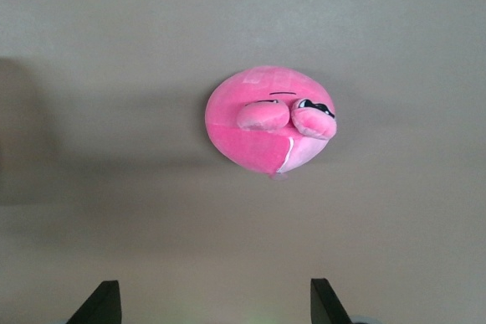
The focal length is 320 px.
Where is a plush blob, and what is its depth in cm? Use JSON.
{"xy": [271, 115], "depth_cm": 35.0}
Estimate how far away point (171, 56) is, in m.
0.517
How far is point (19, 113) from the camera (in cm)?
54.9
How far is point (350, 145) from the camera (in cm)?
56.1
